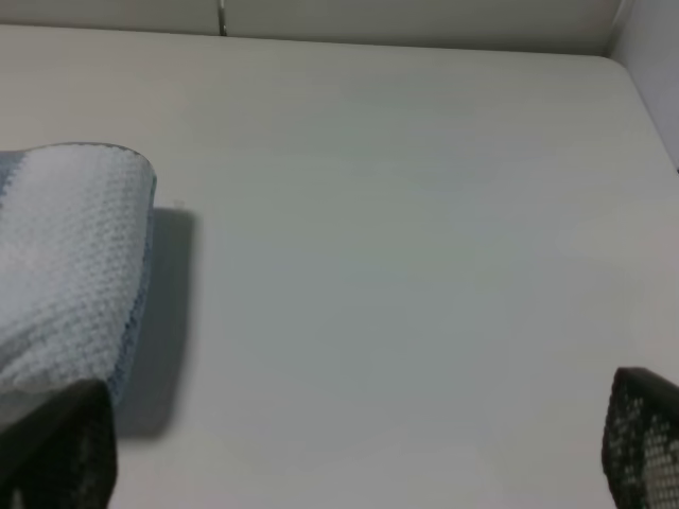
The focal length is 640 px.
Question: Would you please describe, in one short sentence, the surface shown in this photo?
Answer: It is a smooth, plain, pale grey or off-white surface, like a tabletop.

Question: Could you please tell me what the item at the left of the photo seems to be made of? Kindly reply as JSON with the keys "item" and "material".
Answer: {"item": "folded cloth or towel", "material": "textured woven or knitted fabric"}

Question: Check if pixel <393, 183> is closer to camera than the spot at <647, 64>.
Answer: yes

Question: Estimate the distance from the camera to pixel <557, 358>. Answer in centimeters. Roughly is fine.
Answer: 43

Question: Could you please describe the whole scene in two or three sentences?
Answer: A pale, mostly empty surface fills the view, with a light blue-grey textured fabric item partly visible at the left, casting a shadow to its right. Dark gripper fingertips show at the lower left and lower right corners. Plain grey panels or walls rise behind the surface and at the upper right.

